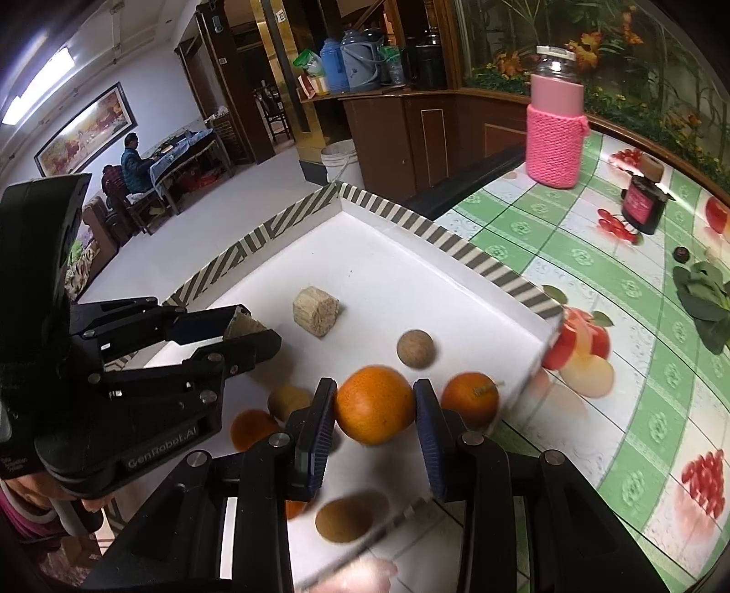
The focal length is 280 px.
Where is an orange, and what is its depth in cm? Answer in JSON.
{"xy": [376, 402], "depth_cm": 10.1}
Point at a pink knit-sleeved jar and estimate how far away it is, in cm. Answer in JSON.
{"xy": [559, 128], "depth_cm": 21.1}
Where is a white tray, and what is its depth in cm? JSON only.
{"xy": [399, 273], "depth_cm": 21.1}
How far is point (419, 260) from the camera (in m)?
0.214
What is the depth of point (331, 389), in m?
0.111
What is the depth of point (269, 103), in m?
3.133
